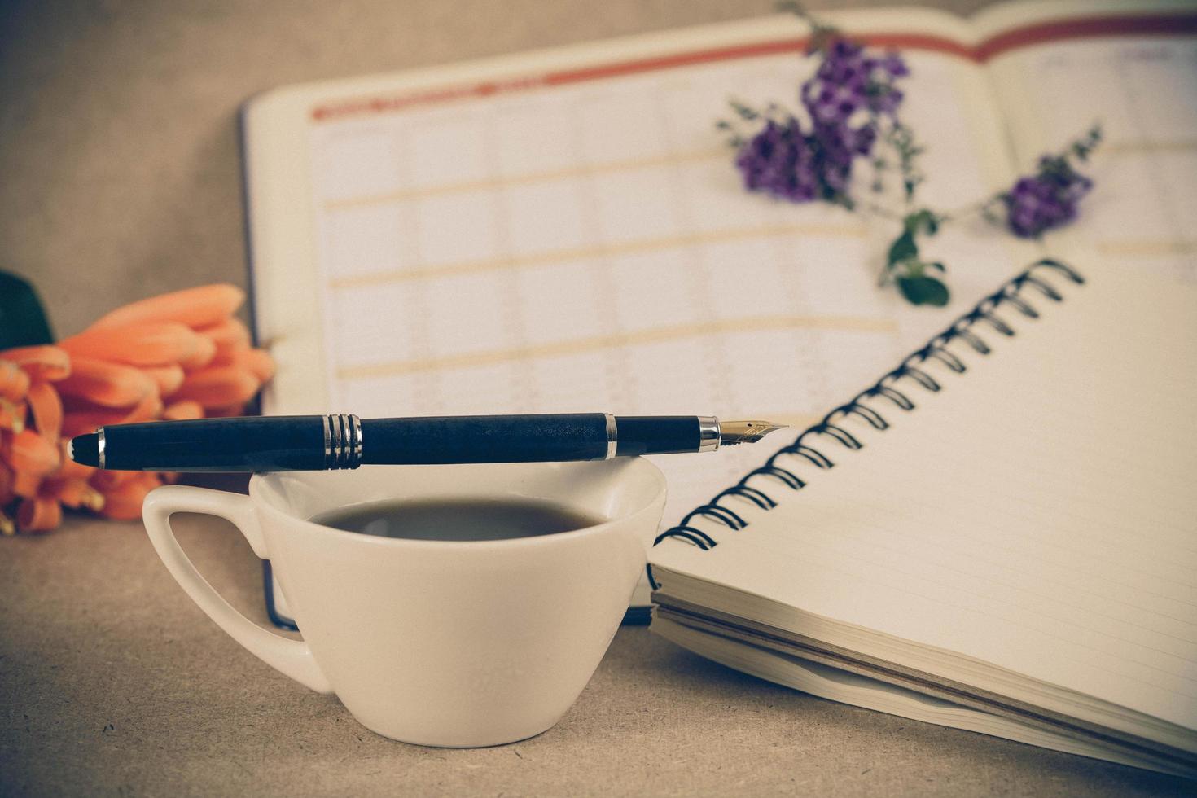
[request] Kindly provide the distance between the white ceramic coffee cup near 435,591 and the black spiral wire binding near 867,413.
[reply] The distance is about 0.149m.
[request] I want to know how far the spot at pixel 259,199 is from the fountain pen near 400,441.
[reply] It's about 0.203m.
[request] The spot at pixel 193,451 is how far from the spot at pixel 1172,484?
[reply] Around 0.225m.
